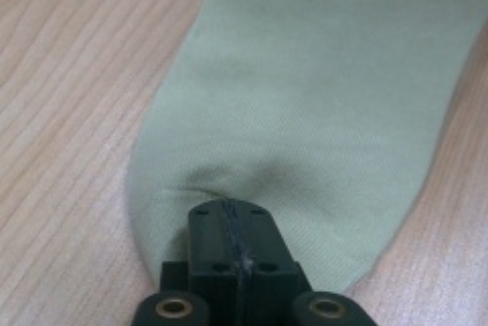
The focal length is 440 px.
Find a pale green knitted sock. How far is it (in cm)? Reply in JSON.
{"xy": [302, 100], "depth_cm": 13.3}
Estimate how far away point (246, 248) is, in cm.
8.2
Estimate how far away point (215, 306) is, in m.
0.076
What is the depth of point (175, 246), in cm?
9.8
